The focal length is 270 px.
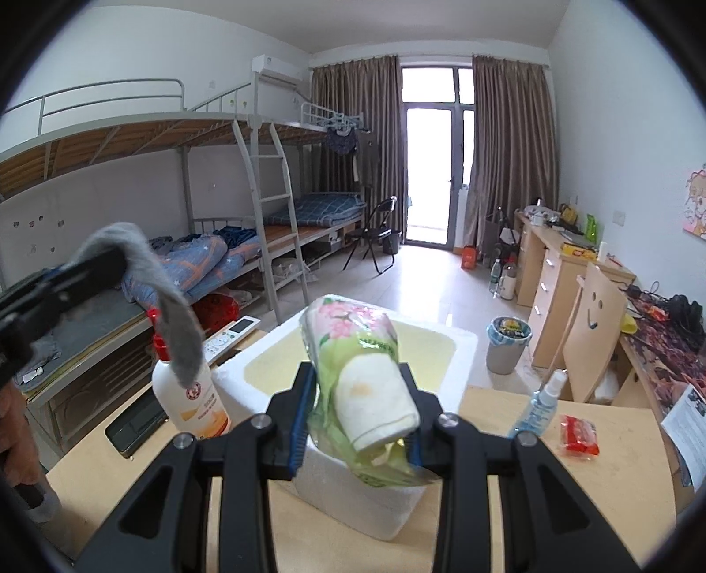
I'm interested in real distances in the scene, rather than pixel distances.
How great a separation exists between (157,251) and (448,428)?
2.04m

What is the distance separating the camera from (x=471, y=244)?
3.12 m

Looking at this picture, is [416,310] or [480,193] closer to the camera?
[416,310]

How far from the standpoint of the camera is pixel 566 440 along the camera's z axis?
248mm

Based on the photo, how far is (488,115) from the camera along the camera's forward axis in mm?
2372

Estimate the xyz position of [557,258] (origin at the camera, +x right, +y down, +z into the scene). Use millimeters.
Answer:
(1134, -230, 1180)

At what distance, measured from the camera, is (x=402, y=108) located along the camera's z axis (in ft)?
9.29

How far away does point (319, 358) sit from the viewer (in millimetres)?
104

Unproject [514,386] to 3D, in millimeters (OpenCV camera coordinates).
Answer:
(919, 494, 1297)

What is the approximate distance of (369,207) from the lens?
3501 mm

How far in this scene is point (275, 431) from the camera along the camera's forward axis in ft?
0.25

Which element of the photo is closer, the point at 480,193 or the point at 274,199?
the point at 274,199

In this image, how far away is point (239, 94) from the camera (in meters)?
2.13

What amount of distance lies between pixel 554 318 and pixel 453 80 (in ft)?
10.41

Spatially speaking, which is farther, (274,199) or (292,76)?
(292,76)

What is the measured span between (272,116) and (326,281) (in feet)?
7.44

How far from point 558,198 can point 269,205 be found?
11.644ft

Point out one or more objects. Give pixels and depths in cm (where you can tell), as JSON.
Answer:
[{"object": "white foam box", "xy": [353, 498], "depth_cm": 15.1}, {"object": "bench", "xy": [552, 445]}, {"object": "wrapped towel", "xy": [366, 384], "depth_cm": 8.5}]
